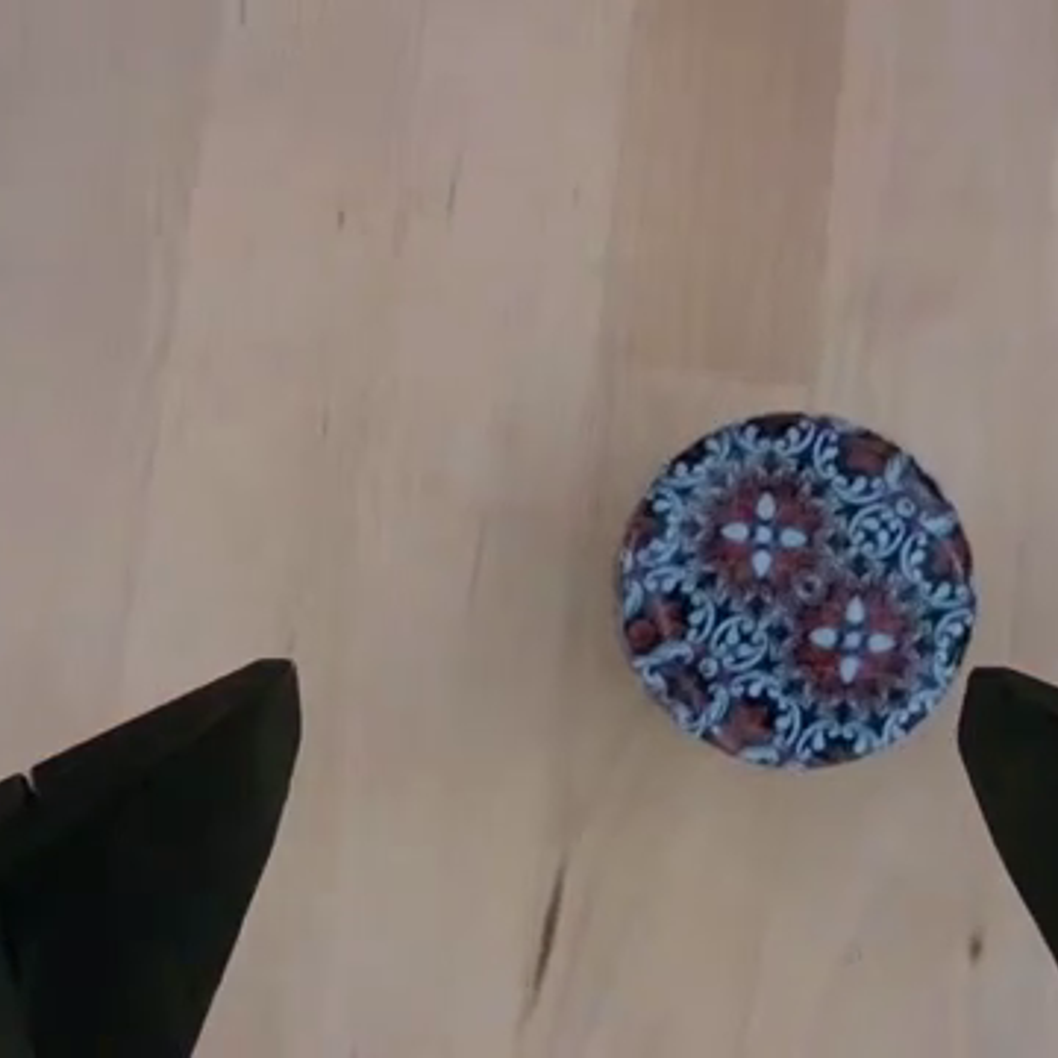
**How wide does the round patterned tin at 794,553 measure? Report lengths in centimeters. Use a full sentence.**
A grasp on the round patterned tin at 794,553 requires a jaw opening of about 6.1cm.

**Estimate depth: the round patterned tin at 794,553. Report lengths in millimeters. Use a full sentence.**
The round patterned tin at 794,553 sits 164mm from the camera.

